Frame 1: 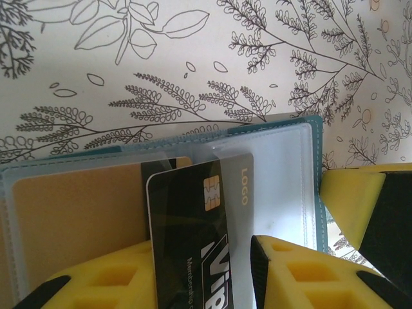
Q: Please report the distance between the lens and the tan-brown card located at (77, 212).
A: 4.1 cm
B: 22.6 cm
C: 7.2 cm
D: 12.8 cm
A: C
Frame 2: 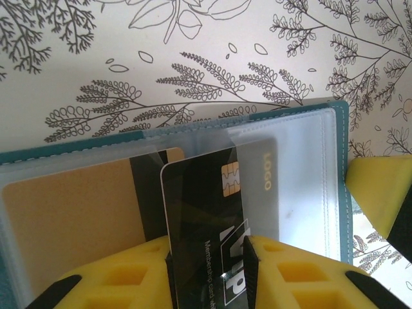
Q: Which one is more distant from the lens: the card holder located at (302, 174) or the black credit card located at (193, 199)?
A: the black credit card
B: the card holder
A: B
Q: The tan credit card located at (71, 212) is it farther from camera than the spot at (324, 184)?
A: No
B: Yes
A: A
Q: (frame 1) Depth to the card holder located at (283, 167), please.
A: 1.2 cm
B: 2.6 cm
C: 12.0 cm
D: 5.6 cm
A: C
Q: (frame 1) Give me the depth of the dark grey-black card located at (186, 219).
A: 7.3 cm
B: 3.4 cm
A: A
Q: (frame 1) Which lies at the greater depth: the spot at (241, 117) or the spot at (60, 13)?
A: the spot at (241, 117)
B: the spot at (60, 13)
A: A
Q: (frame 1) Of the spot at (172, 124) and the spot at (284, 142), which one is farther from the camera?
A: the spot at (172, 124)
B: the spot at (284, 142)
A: B
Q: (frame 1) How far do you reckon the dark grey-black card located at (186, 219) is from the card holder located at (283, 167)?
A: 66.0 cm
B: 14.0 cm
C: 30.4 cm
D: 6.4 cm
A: D
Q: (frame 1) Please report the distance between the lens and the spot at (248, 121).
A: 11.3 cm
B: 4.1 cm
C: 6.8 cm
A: A
